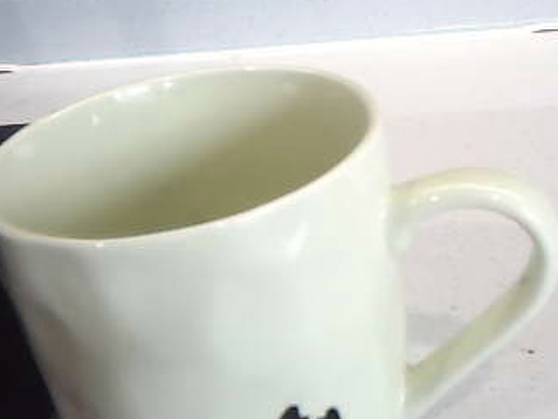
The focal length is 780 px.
Point column 429, row 357 is at a depth of 0.198 m.
Looking through the camera, point column 198, row 106 is about 0.211 m away.
Along the camera's viewing axis, point column 409, row 404 is 0.197 m out.
